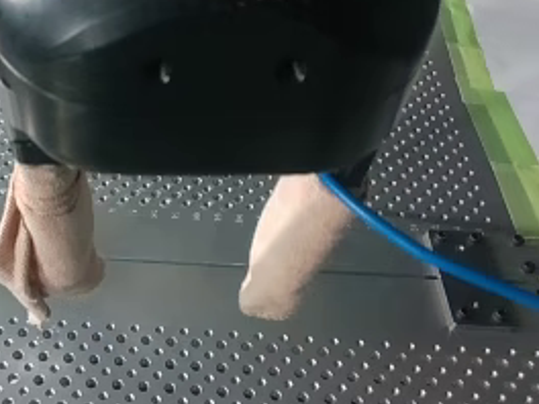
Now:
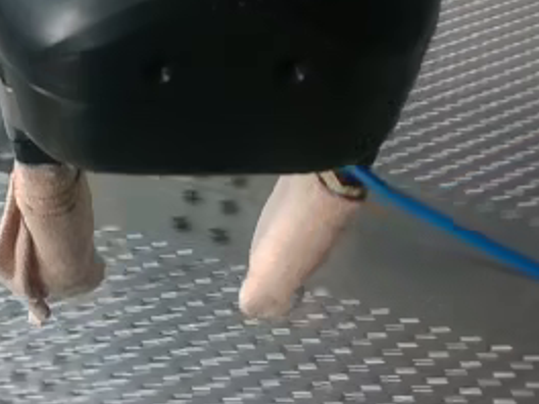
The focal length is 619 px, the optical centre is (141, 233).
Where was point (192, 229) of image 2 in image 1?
out of view
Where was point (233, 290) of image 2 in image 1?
out of view
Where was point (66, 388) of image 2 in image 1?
out of view
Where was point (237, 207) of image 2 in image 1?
out of view
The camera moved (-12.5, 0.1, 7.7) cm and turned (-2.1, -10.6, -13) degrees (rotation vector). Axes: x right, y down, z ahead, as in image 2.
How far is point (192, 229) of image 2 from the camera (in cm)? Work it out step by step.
In image 1: out of view, so can't triangulate
Depth by eye ~ 47.2 cm
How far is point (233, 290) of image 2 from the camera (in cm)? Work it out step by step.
In image 1: out of view, so can't triangulate
Depth by eye ~ 43.9 cm
